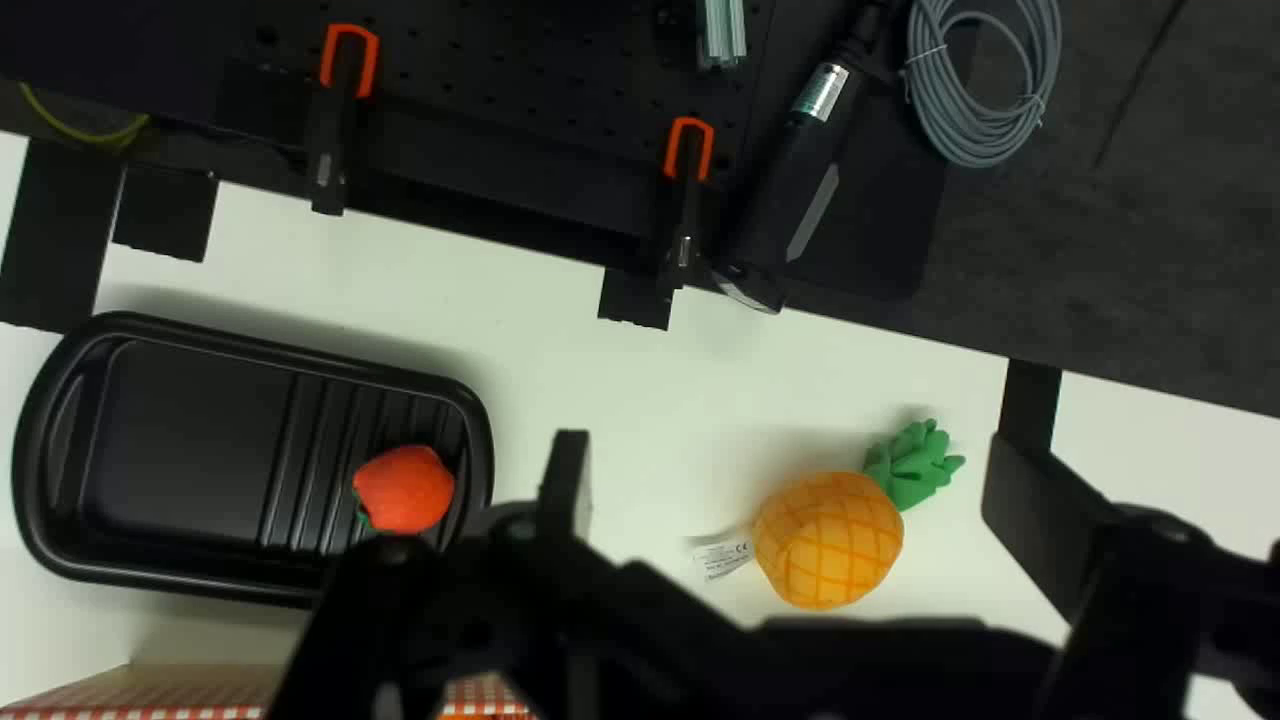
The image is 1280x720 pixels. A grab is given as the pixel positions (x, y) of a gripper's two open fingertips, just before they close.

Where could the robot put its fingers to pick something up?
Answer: [[652, 197], [705, 211]]

